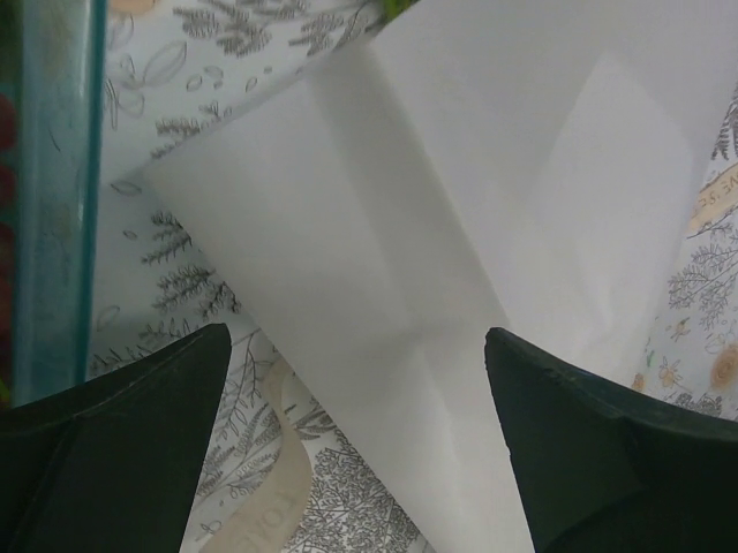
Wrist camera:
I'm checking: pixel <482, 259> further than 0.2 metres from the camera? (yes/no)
No.

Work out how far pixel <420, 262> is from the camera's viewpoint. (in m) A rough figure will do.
Maybe 0.16 metres.

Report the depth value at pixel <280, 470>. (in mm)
It's 220 millimetres away.

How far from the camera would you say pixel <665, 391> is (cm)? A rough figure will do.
It's roughly 35 centimetres from the lens.

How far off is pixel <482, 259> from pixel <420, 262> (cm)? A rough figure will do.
~2 centimetres

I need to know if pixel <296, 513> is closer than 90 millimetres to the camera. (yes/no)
No.

